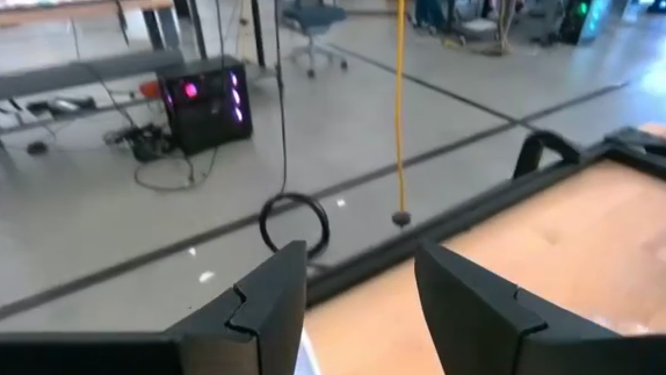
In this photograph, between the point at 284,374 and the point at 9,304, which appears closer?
the point at 284,374

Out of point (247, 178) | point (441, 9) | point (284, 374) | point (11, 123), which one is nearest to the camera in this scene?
point (284, 374)

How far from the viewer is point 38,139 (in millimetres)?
2479

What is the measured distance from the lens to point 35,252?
160.3 cm

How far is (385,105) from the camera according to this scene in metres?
2.810

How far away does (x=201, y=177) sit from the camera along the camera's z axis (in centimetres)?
206.4

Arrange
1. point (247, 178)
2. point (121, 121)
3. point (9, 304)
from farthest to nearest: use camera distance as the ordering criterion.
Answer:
point (121, 121) > point (247, 178) > point (9, 304)

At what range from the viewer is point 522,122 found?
2.542 meters

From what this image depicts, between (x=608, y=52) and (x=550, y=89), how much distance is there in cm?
134.5

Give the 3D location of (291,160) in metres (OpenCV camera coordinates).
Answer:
(-0.240, -0.155, 2.186)

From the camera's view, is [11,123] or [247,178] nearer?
[247,178]

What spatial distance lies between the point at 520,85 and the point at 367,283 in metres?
3.243

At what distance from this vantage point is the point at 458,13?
14.079ft

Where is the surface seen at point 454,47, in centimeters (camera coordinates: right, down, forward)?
(128.9, -149.4, 401.6)

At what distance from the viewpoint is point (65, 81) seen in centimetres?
197.4

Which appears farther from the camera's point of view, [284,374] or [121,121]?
[121,121]

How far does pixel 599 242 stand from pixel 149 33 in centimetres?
273.5

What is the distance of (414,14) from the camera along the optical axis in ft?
14.990

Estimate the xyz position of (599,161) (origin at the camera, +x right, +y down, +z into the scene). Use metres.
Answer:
(0.357, -0.034, 0.508)

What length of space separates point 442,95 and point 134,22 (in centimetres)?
227.0

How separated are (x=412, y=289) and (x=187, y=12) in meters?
3.125

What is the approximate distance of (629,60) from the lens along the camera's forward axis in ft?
11.496

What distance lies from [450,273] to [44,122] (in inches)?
110.46
